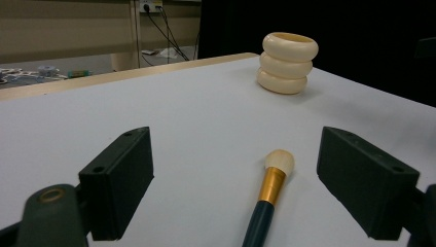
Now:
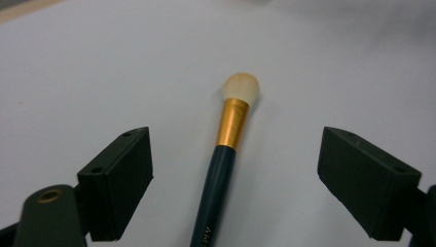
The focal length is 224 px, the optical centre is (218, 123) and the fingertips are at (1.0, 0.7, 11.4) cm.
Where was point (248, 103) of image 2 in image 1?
[285, 173]
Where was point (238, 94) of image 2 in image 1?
[278, 164]
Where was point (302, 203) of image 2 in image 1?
out of view
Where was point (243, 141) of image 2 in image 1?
[280, 201]
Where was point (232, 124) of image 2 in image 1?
[273, 186]
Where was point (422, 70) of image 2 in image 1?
out of view
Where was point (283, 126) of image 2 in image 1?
[314, 197]
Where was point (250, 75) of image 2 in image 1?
[288, 153]
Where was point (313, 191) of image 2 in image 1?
out of view
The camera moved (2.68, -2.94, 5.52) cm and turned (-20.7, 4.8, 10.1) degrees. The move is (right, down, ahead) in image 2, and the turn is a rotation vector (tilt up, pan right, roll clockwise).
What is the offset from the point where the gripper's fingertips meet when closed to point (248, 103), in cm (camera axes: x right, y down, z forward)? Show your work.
Same point in image 1: (285, 173)
Lens distortion: small
Corrected for the turn = (285, 173) rotated by (20.7, -4.8, -10.1) degrees = (265, 81)
Disparity in y = 81 - 103 = -22 px
Pixels from centre = 81 - 123 = -42 px
Depth = (focal length · move down - pixels from centre · move ahead) / disparity = (224 · (-2.94) - (-42) · 5.52) / (-22) = (-658.56 - (-231.84)) / (-22) = -426.72 / (-22) = 19.4 cm
Right of the camera = (x - centre x) · depth / focal length = (248 - 218) · 19.4 / 224 = 2.6 cm
Down from the camera = (y - centre y) · depth / focal length = (103 - 123) · 19.4 / 224 = -1.7 cm
From the fingertips = (right, down, depth) - fingertips = (2.6, -1.7, 19.4) - (1.0, 0.7, 11.4) = (1.6, -2.4, 8.0) cm
Between the fingers? no
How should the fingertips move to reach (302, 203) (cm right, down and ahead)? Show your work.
Same point in image 1: out of view, so can't triangulate
Estimated depth ≈ 15.2 cm
Right of the camera = (x - centre x) · depth / focal length = (302 - 218) · 15.2 / 224 = 5.7 cm
Down from the camera = (y - centre y) · depth / focal length = (203 - 123) · 15.2 / 224 = 5.4 cm
From the fingertips = (right, down, depth) - fingertips = (5.7, 5.4, 15.2) - (1.0, 0.7, 11.4) = (4.7, 4.7, 3.8) cm
Between the fingers? no
